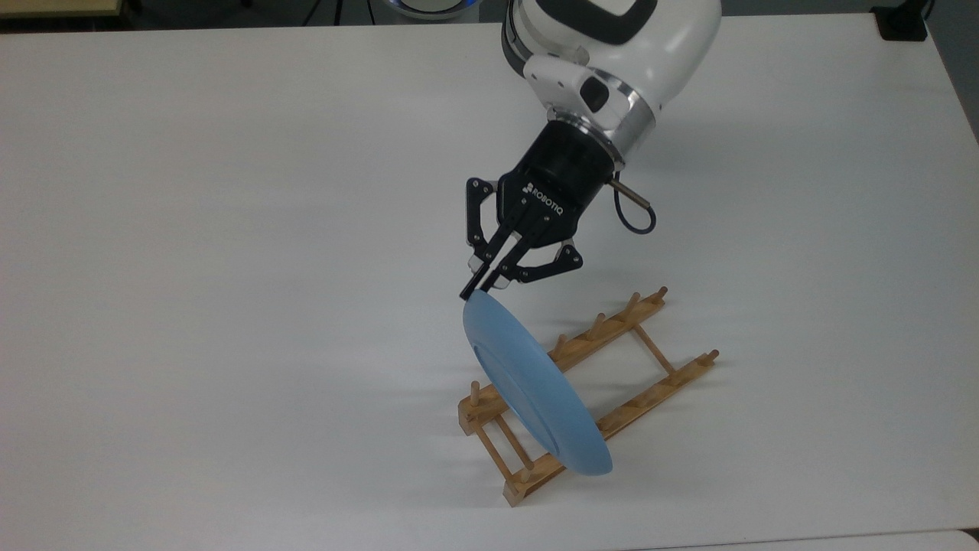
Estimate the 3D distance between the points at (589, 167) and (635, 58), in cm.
10.4
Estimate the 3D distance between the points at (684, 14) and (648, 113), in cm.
9.2
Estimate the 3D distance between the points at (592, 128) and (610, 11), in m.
0.097
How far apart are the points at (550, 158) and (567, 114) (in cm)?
4.7
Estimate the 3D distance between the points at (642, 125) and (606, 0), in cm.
10.9
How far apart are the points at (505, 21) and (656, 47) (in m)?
0.183
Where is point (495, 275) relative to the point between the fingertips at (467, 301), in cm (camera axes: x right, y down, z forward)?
2.4, -2.2, -0.7
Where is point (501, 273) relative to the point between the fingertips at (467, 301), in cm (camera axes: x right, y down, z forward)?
3.0, -2.4, -0.2
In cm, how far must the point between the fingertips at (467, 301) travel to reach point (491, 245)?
5.4
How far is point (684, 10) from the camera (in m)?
0.599
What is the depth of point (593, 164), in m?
0.592
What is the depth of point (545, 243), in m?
0.607
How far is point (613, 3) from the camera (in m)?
0.576
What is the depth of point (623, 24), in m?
0.582
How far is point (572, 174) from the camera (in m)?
0.586
